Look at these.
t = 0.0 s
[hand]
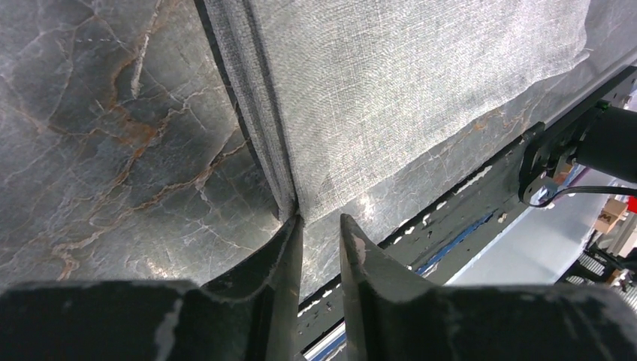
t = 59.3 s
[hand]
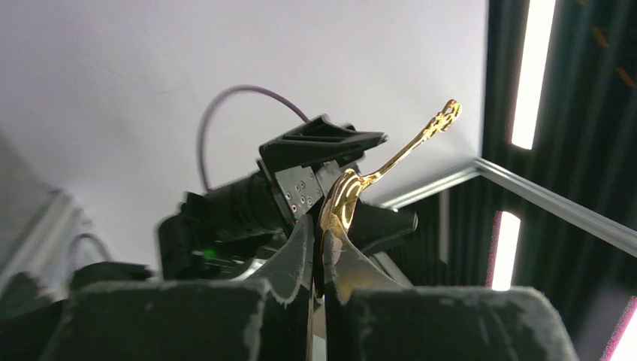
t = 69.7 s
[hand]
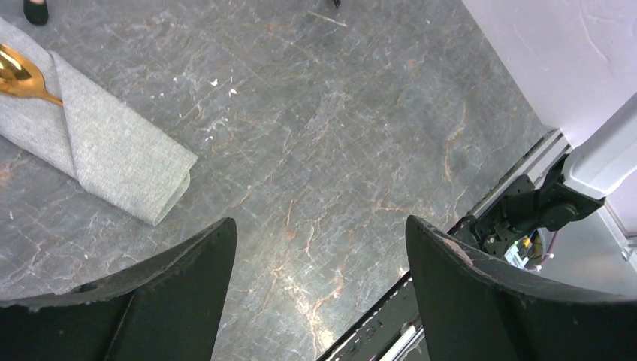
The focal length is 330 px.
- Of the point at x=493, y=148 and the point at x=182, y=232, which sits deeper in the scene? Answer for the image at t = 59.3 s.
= point at x=493, y=148
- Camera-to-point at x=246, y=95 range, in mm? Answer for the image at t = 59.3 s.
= 605
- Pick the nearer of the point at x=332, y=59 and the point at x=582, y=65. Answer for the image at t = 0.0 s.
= point at x=332, y=59
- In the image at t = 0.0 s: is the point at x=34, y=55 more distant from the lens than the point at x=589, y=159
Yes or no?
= no
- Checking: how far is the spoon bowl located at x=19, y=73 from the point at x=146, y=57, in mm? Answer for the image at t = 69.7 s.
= 120
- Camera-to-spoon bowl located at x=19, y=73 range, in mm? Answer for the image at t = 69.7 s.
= 302
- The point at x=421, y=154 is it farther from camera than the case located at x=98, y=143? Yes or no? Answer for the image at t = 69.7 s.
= yes
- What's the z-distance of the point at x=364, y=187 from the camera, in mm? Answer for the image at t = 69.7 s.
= 464
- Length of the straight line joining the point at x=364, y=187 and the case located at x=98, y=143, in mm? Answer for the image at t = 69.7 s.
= 319
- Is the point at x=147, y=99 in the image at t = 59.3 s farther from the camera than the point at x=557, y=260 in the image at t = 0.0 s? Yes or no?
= no
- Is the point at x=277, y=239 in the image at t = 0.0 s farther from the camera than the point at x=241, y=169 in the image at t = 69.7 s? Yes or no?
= no
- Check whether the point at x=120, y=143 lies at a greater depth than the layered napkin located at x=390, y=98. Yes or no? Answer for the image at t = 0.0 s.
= no
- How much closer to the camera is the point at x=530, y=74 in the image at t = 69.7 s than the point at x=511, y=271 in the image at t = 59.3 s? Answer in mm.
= 1835
